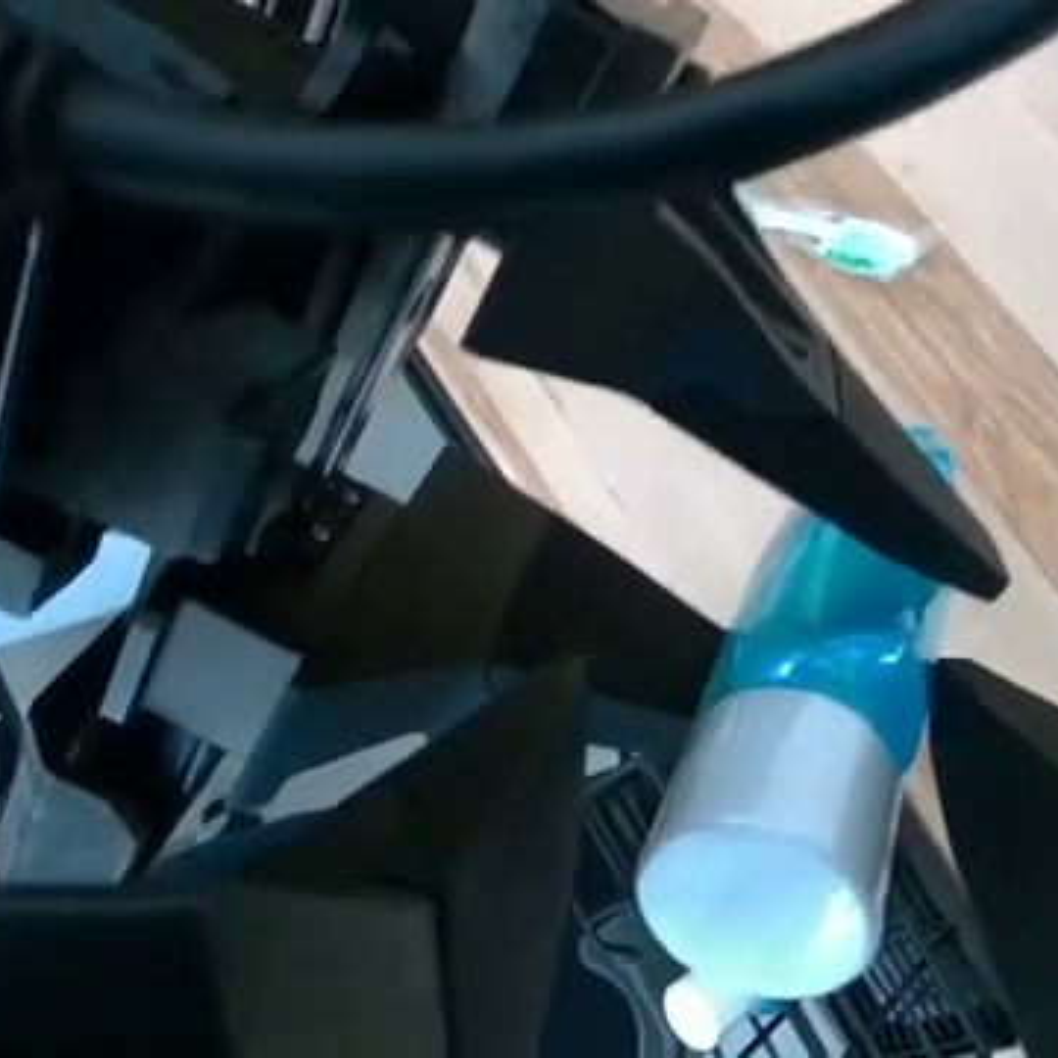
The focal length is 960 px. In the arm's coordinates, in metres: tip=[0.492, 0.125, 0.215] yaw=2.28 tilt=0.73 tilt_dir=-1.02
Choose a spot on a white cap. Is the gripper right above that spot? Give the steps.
White cap: pixel (762, 880)
Where the gripper would land: (760, 694)
Error right in the image ≈ 0.016 m
Error up in the image ≈ -0.006 m
Image right, in the arm's axes = (cos(yaw), sin(yaw)) = (cos(2.28), sin(2.28)) = (-0.651, 0.759)
Image up, in the arm's axes = (-sin(yaw), cos(yaw)) = (-0.759, -0.651)
Move = error right × image right + error up × image up = 0.016 × (-0.651, 0.759) + (-0.006) × (-0.759, -0.651) = (-0.006, 0.016) m
Target = tip + move = (0.492, 0.125) + (-0.006, 0.016) = (0.486, 0.141) m
Length of the move = √((-0.006)² + 0.016²) = 0.017 m
Lined up (within 0.02 m)? 0.017 < 0.02, so yes
